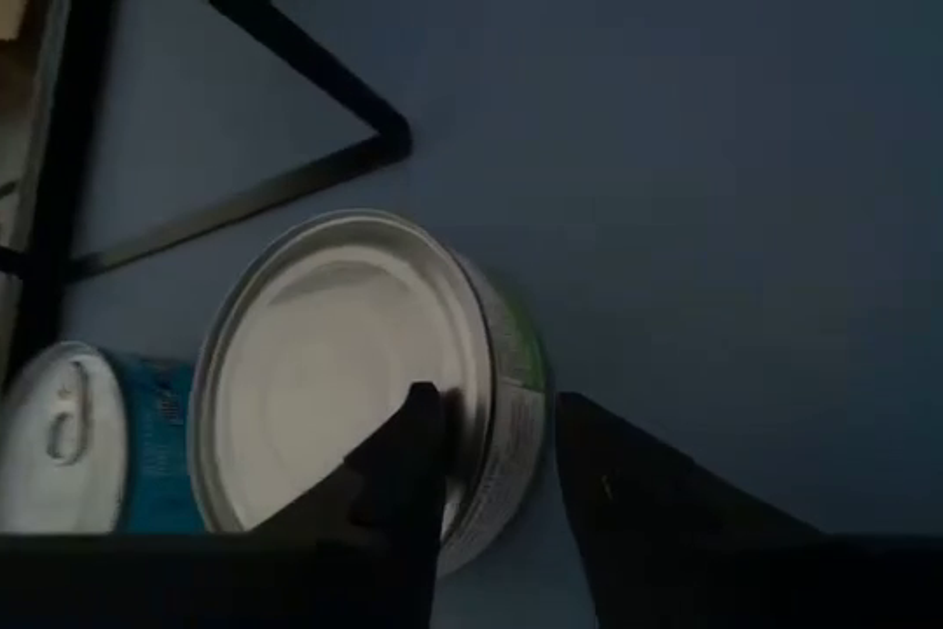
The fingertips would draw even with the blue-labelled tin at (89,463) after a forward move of 4 centimeters.
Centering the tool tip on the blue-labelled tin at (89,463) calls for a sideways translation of 11 centimeters to the left.
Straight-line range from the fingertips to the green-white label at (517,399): 1 centimeter.
